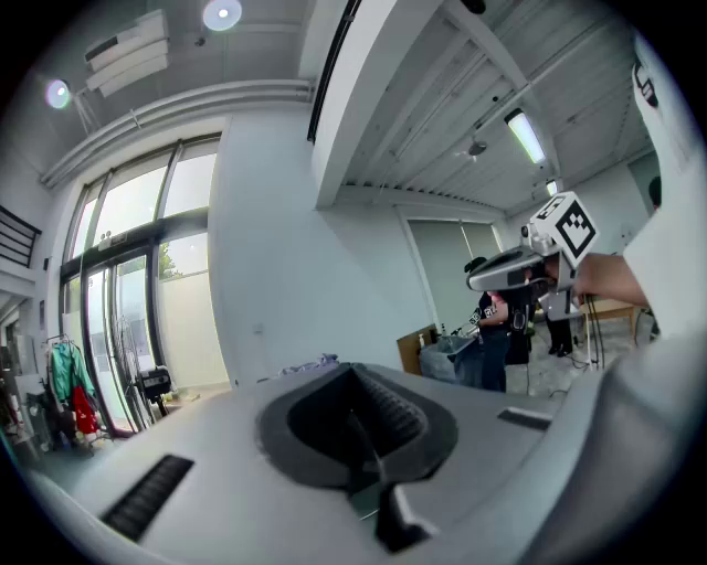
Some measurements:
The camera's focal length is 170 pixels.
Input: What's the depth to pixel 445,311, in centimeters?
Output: 220.8 centimeters
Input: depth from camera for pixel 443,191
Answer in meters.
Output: 2.367 meters
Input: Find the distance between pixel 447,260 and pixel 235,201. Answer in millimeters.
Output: 3023 millimeters
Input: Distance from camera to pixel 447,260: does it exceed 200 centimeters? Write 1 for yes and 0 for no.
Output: 1
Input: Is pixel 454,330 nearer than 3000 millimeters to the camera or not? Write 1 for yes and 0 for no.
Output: 1
